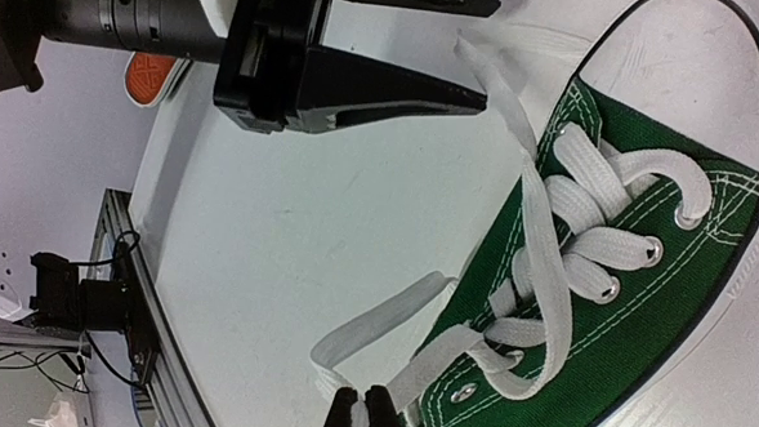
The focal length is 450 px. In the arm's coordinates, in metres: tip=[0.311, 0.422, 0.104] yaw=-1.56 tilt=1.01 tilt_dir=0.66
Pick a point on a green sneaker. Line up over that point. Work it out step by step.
Green sneaker: at (626, 238)
Going straight down, the gripper lands at: (474, 372)
Offset right in the picture ≈ 0.047 m
Offset up in the picture ≈ 0.036 m
Picture right, in the arm's axes = (cos(yaw), sin(yaw)) = (cos(-1.56), sin(-1.56)) = (0.011, -1.000)
Picture up, in the arm's axes = (-sin(yaw), cos(yaw)) = (1.000, 0.011)
Move = offset right · picture right + offset up · picture up = 0.047 · (0.011, -1.000) + 0.036 · (1.000, 0.011) = (0.037, -0.047) m
Goal = tip + move = (0.311, 0.422) + (0.037, -0.047) = (0.348, 0.375) m
Length of the move = √(0.037² + (-0.047)²) = 0.060 m
Already lined up (within 0.02 m)? 0.060 ≥ 0.02, so no
